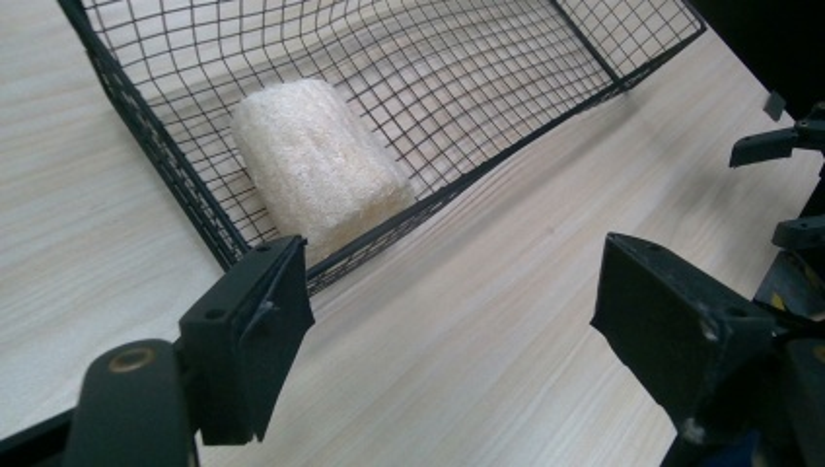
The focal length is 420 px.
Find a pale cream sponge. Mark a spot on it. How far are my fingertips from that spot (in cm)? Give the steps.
Where the fingertips would meet: pixel (448, 261), depth ≈ 11.4 cm
Pale cream sponge: pixel (331, 179), depth ≈ 17.3 cm
Forward = object depth - fingertip depth = 17.3 - 11.4 = 5.9 cm
Right of the fingertips ≈ -4.3 cm
Down from the fingertips ≈ -3.0 cm
Total distance = √(forward² + right² + down²) = √(5.9² + (-4.3)² + (-3.0)²) = 7.9 cm
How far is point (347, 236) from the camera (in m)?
0.177
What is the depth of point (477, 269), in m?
0.260
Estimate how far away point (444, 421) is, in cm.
22.1
